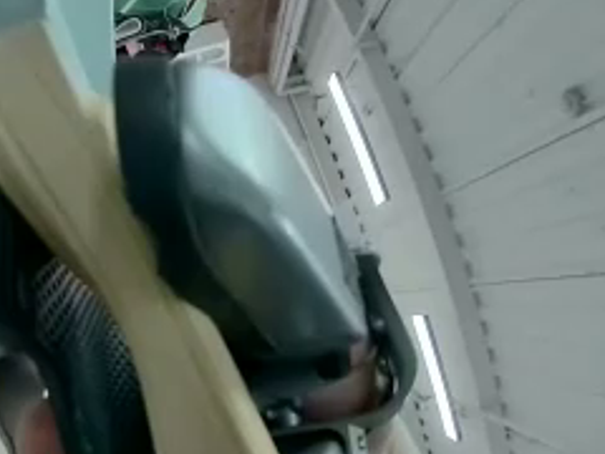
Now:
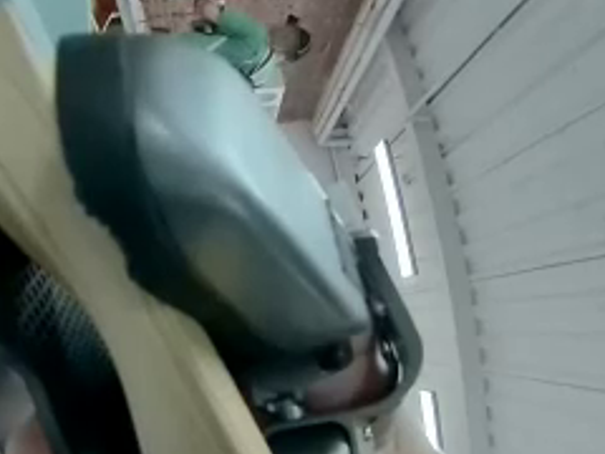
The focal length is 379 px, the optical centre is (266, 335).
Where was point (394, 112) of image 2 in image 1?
[343, 45]
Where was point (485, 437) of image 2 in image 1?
[484, 353]
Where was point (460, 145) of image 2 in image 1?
[409, 61]
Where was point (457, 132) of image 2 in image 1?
[404, 49]
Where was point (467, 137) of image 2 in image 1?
[415, 52]
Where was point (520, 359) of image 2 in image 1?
[504, 263]
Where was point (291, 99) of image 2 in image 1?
[241, 54]
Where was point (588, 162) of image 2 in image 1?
[532, 46]
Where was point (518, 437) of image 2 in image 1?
[516, 346]
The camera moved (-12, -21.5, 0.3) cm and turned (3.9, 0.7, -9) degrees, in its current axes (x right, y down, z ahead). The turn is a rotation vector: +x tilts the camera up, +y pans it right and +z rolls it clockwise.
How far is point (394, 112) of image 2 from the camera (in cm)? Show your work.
Same point in image 1: (343, 45)
Lens distortion: too large to triangulate
Depth ≈ 280.7 cm
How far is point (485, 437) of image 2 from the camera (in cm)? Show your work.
Same point in image 1: (484, 353)
Lens distortion: too large to triangulate
Depth ≈ 255.6 cm
